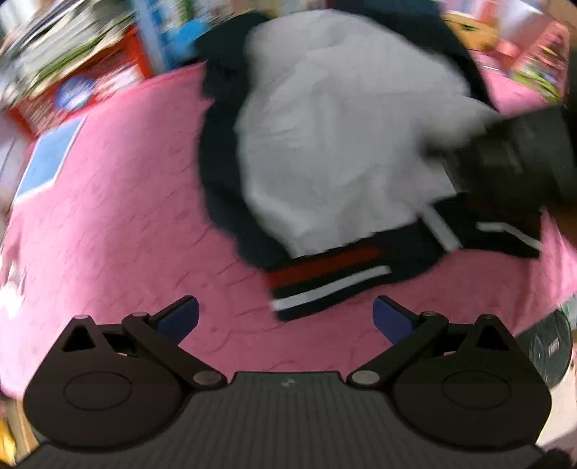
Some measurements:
- Find the distance between the pink bedspread at x=119, y=216 and the camera.
- 30.9 centimeters
- Tell me the distance between the camera and pixel x=78, y=194.
- 33.8 centimeters
- Distance from camera to pixel x=76, y=204: does it exceed 80 centimeters?
- no
- Pixel x=80, y=287 closer than pixel x=161, y=84?
- yes
- Would you say pixel x=155, y=166 is behind pixel x=226, y=365, depth-wise, from the camera's view?
- yes
- What's the range from the camera to pixel x=493, y=322?
- 7.4 centimeters
